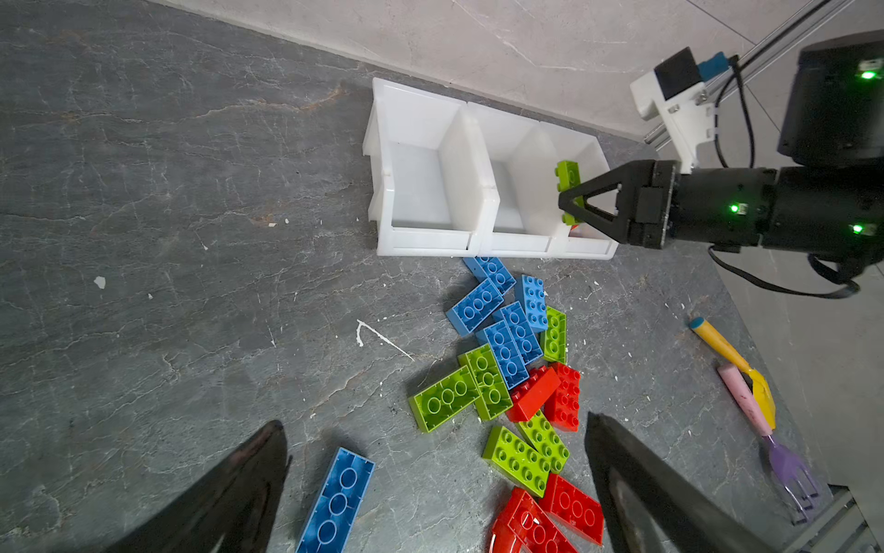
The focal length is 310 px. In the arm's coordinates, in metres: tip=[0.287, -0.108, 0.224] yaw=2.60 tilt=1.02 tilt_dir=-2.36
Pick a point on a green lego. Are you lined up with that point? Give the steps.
Green lego: at (492, 404)
Going straight down, the gripper lands at: (346, 446)
Offset right in the image ~ 0.142 m
Offset up in the image ~ 0.035 m
Image right, in the arm's axes = (cos(yaw), sin(yaw)) = (cos(2.60), sin(2.60)) = (-0.857, 0.516)
Image up, in the arm's axes = (-sin(yaw), cos(yaw)) = (-0.516, -0.857)
Move = offset right * image right + offset up * image up = 0.142 * (-0.857, 0.516) + 0.035 * (-0.516, -0.857) = (-0.140, 0.043) m
New position = tip + move = (0.287, -0.108) + (-0.140, 0.043) = (0.147, -0.065) m
Length of the move = sqrt((-0.140)**2 + 0.043**2) = 0.146 m
Lined up (within 0.02 m)? 0.146 >= 0.02, so no
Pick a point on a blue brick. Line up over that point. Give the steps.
Blue brick: at (483, 300)
Going straight down, the gripper lands at: (346, 446)
Offset right in the image ~ 0.132 m
Offset up in the image ~ 0.138 m
Image right, in the arm's axes = (cos(yaw), sin(yaw)) = (cos(2.60), sin(2.60)) = (-0.857, 0.516)
Image up, in the arm's axes = (-sin(yaw), cos(yaw)) = (-0.516, -0.857)
Move = offset right * image right + offset up * image up = 0.132 * (-0.857, 0.516) + 0.138 * (-0.516, -0.857) = (-0.184, -0.050) m
New position = tip + move = (0.287, -0.108) + (-0.184, -0.050) = (0.103, -0.158) m
Length of the move = sqrt((-0.184)**2 + (-0.050)**2) = 0.191 m
Lined up before moving (within 0.02 m)? 0.191 >= 0.02, so no
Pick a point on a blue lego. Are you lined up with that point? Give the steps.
Blue lego: at (323, 534)
Going straight down, the gripper lands at: (346, 446)
Offset right in the image ~ -0.010 m
Offset up in the image ~ -0.053 m
Image right, in the arm's axes = (cos(yaw), sin(yaw)) = (cos(2.60), sin(2.60)) = (-0.857, 0.516)
Image up, in the arm's axes = (-sin(yaw), cos(yaw)) = (-0.516, -0.857)
Move = offset right * image right + offset up * image up = -0.010 * (-0.857, 0.516) + (-0.053) * (-0.516, -0.857) = (0.036, 0.040) m
New position = tip + move = (0.287, -0.108) + (0.036, 0.040) = (0.323, -0.068) m
Length of the move = sqrt(0.036**2 + 0.040**2) = 0.054 m
Lined up (within 0.02 m)? 0.054 >= 0.02, so no
